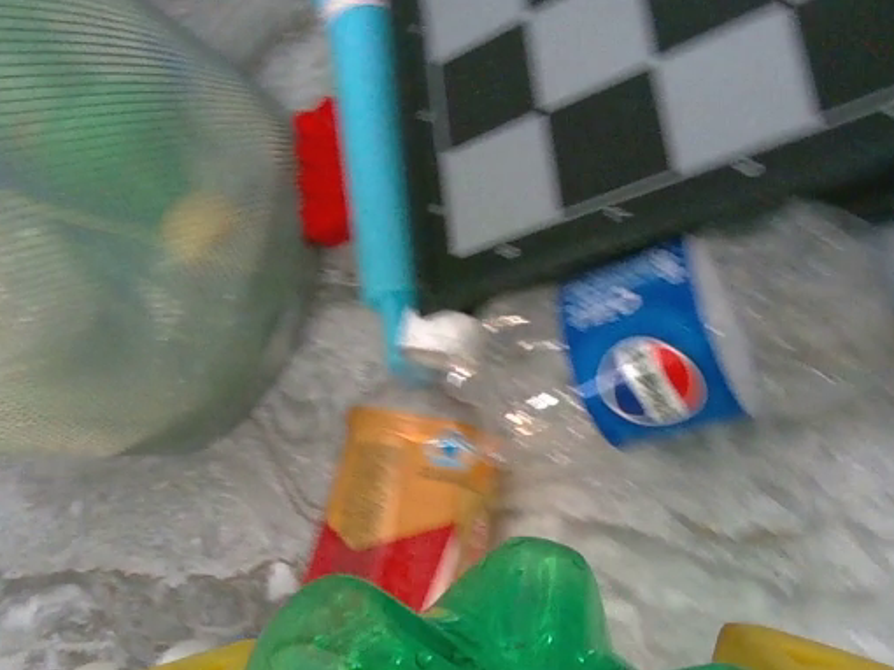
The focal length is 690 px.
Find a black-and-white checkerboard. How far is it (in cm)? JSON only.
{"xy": [584, 125], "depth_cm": 22.5}
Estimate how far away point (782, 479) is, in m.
0.219
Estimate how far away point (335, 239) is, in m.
0.322
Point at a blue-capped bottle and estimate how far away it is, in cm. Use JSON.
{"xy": [772, 318], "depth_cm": 18.0}
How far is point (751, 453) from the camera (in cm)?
22.5
